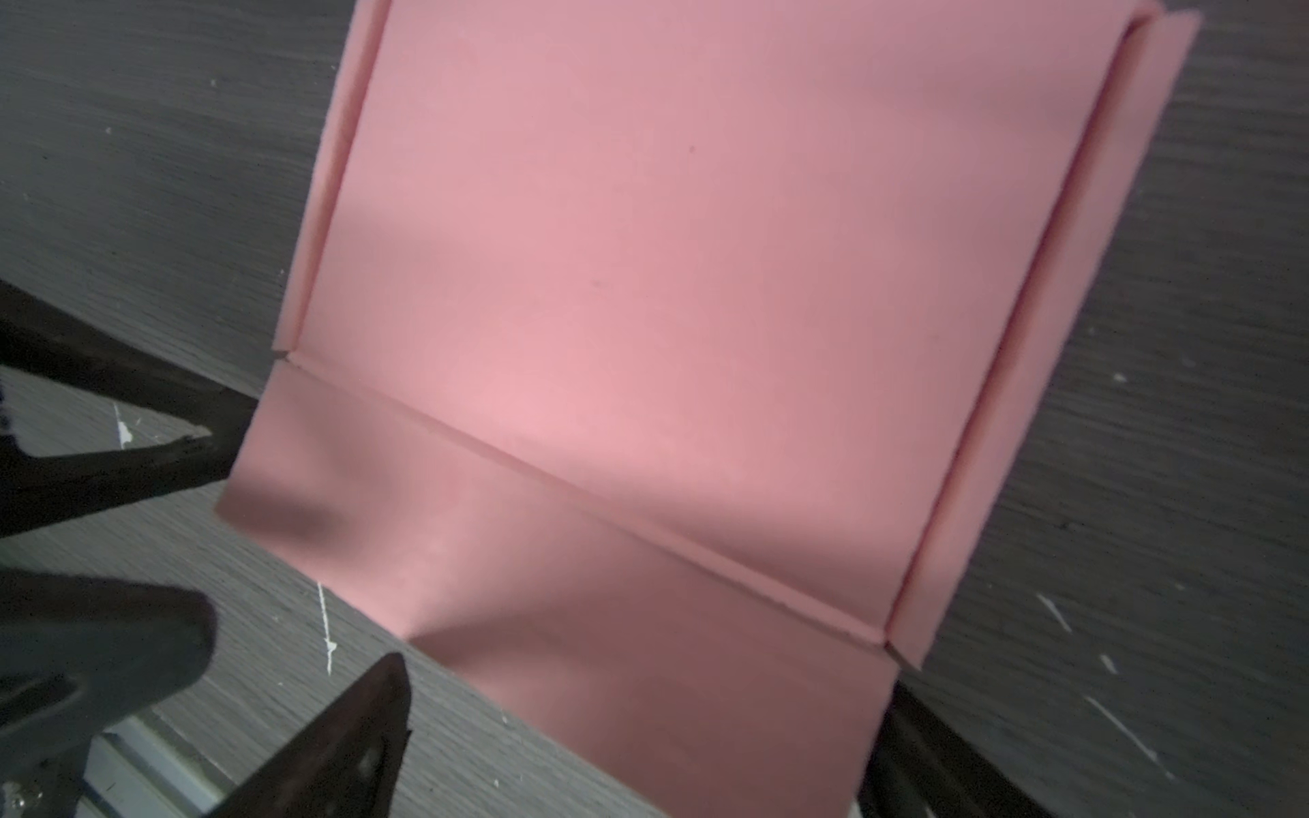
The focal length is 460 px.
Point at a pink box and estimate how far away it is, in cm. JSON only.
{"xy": [697, 253], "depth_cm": 8.6}
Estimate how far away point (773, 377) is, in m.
0.081
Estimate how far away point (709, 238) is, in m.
0.085
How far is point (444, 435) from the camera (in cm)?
10.0
